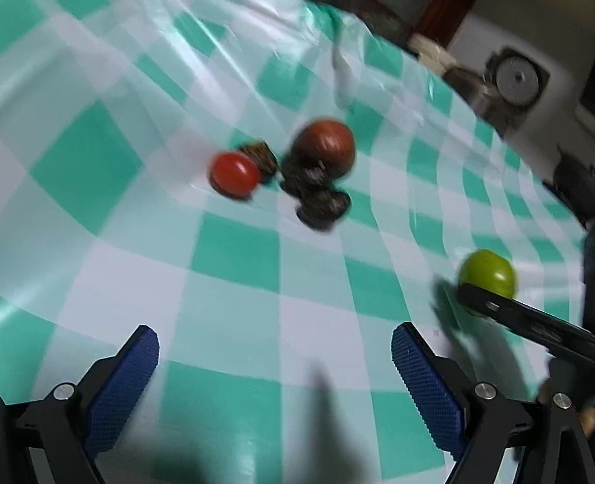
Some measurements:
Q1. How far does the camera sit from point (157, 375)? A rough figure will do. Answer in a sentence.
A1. The camera sees point (157, 375) at a depth of 5in.

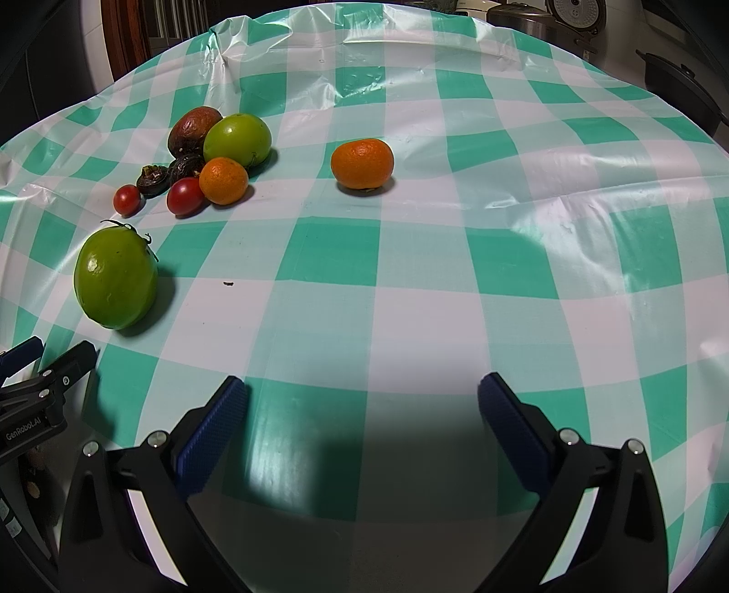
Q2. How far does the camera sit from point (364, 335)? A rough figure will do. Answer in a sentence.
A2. The camera sees point (364, 335) at a depth of 5in.

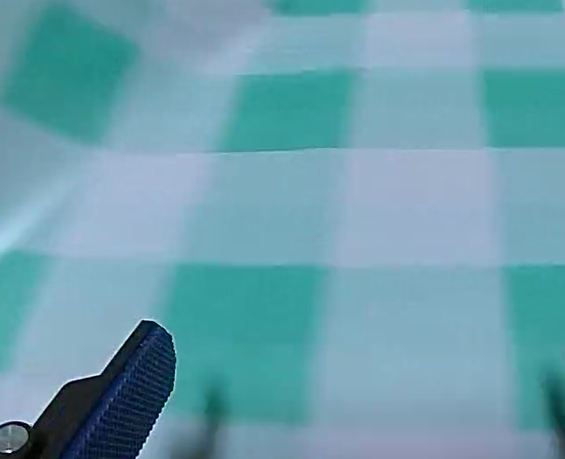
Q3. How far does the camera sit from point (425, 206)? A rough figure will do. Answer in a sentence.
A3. The camera sees point (425, 206) at a depth of 7in.

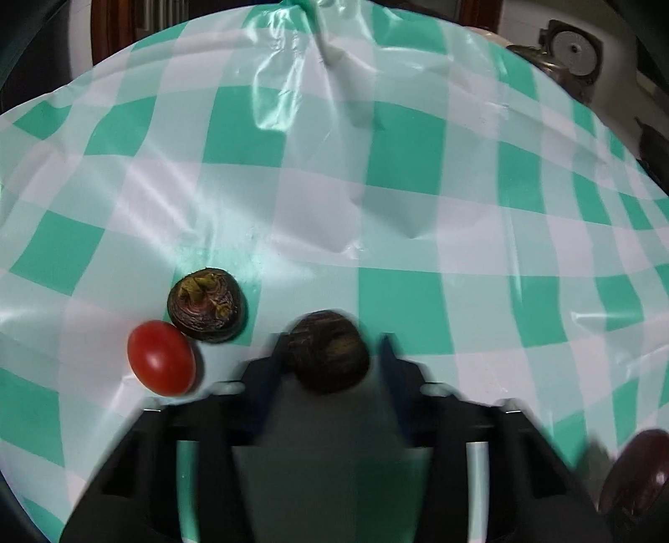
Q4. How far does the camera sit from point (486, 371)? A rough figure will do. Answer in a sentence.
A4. The camera sees point (486, 371) at a depth of 5in.

